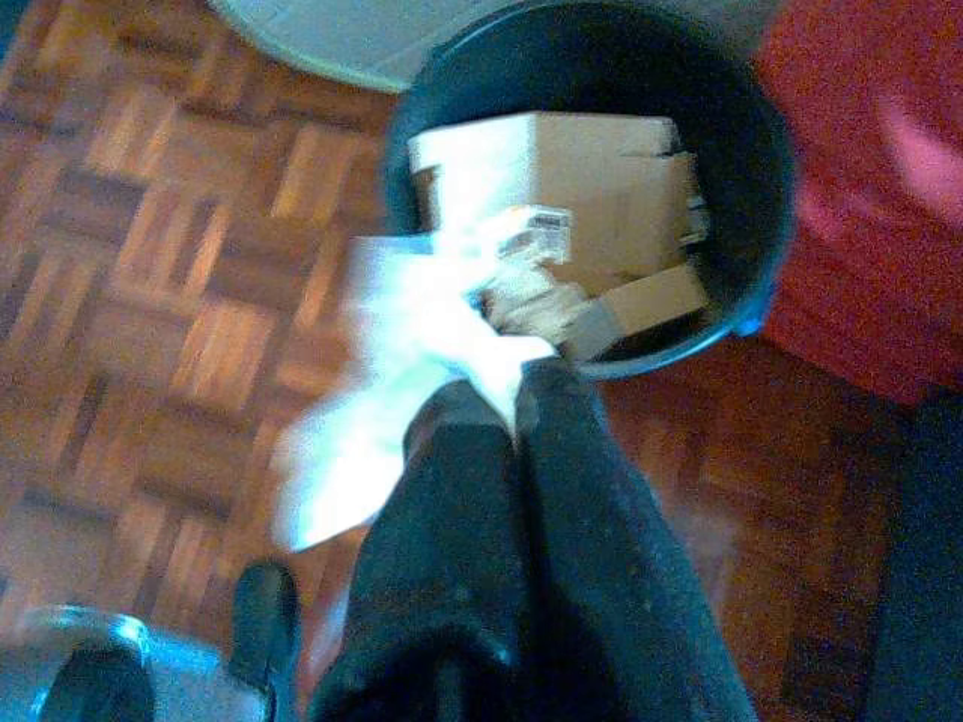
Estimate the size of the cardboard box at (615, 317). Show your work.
Actual span ≈ 12.0 cm
Edges: (566, 340), (699, 280)
Span in pixels = √((699 - 566)² + (340 - 280)²) = 146 px
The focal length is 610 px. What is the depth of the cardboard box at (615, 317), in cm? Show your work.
Depth = focal length · actual span / span in pixels = 610 · 12.0 / 146 = 50.1 cm
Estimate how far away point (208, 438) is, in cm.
71.5
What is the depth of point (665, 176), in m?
0.522
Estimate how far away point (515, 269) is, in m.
0.573
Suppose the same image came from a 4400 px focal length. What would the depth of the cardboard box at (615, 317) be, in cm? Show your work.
Depth = focal length · actual span / span in pixels = 4400 · 12.0 / 146 = 361.6 cm
